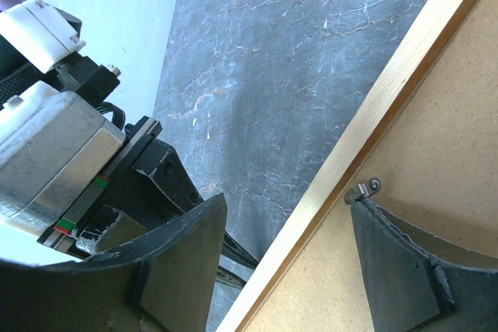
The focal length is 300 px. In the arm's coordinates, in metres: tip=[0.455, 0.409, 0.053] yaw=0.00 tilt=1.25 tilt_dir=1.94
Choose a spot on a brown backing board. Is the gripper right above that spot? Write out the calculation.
Brown backing board: pixel (477, 159)
Spot straight below the gripper: (320, 203)
Gap right in the image ~ 0.078 m
Gap up in the image ~ 0.013 m
Image right, in the arm's axes = (cos(yaw), sin(yaw)) = (cos(0.00), sin(0.00)) = (1.000, 0.000)
Image up, in the arm's axes = (-sin(yaw), cos(yaw)) = (0.000, 1.000)
Move = gap right * image right + gap up * image up = 0.078 * (1.000, 0.000) + 0.013 * (0.000, 1.000) = (0.078, 0.013) m
Goal = tip + move = (0.455, 0.409) + (0.078, 0.013) = (0.533, 0.422) m
Length of the move = sqrt(0.078**2 + 0.013**2) = 0.079 m
Lined up (within 0.02 m)? 0.079 >= 0.02, so no
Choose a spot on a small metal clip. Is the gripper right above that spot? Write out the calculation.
Small metal clip: pixel (363, 190)
Spot straight below the gripper: (320, 203)
Gap right in the image ~ 0.025 m
Gap up in the image ~ 0.005 m
Image right, in the arm's axes = (cos(yaw), sin(yaw)) = (cos(0.00), sin(0.00)) = (1.000, 0.000)
Image up, in the arm's axes = (-sin(yaw), cos(yaw)) = (0.000, 1.000)
Move = gap right * image right + gap up * image up = 0.025 * (1.000, 0.000) + 0.005 * (0.000, 1.000) = (0.025, 0.005) m
Goal = tip + move = (0.455, 0.409) + (0.025, 0.005) = (0.480, 0.414) m
Length of the move = sqrt(0.025**2 + 0.005**2) = 0.025 m
Lined up (within 0.02 m)? 0.025 >= 0.02, so no
